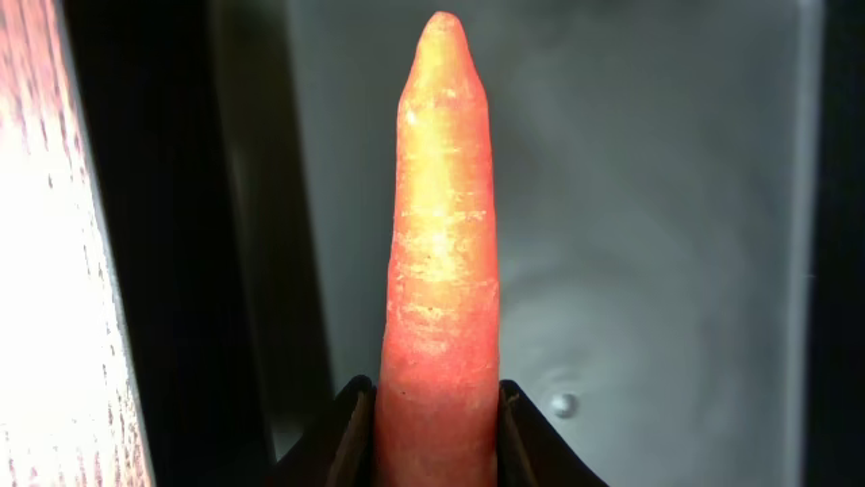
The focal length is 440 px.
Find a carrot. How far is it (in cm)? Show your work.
Position in the image: (437, 398)
Edges: (392, 248), (496, 251)
Apparent size = √((496 - 392)² + (251 - 248)²) = 104 px
True size ≈ 2.0 cm
Distance from the camera = focal length · true size / apparent size = 440 · 2.0 / 104 = 8.5 cm
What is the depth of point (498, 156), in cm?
11.8
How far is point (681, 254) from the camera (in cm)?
13.0
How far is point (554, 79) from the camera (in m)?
0.118
